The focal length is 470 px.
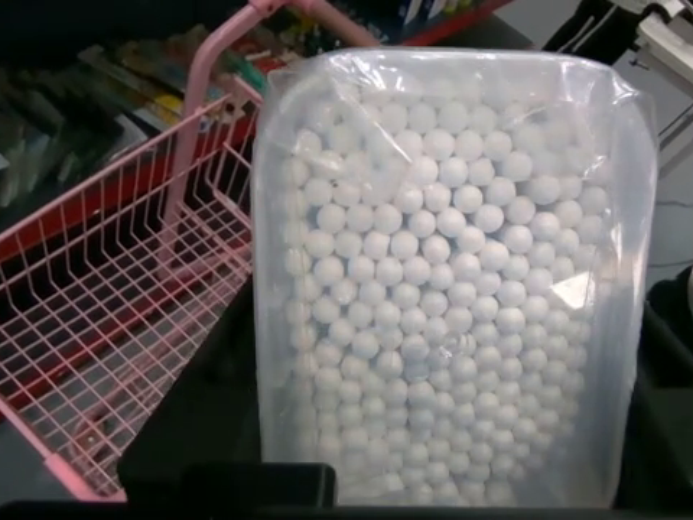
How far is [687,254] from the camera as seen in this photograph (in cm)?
199.3

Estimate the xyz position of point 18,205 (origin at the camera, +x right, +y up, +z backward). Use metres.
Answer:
(-0.517, 0.086, -0.798)

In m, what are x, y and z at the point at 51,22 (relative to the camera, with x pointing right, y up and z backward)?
(-0.534, 0.432, -0.911)

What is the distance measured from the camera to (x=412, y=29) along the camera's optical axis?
1344 mm

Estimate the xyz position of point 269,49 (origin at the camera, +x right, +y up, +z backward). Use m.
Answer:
(-0.181, 0.495, -1.138)

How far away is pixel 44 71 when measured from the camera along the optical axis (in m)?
0.913

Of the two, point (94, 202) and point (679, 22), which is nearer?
point (94, 202)

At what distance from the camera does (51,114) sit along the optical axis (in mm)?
852

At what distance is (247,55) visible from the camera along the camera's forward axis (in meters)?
1.105

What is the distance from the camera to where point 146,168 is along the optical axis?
0.914 metres

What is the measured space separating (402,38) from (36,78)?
33.97 inches

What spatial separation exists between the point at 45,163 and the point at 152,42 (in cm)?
38.5

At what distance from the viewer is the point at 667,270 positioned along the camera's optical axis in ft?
6.172

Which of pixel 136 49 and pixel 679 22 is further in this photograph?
pixel 679 22

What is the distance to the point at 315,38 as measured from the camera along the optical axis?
1.207 m

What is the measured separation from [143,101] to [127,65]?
10.1 centimetres

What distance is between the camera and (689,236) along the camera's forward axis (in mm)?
2067

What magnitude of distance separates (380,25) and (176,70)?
0.584 metres

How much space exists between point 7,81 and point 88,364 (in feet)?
2.078

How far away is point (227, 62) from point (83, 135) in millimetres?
357
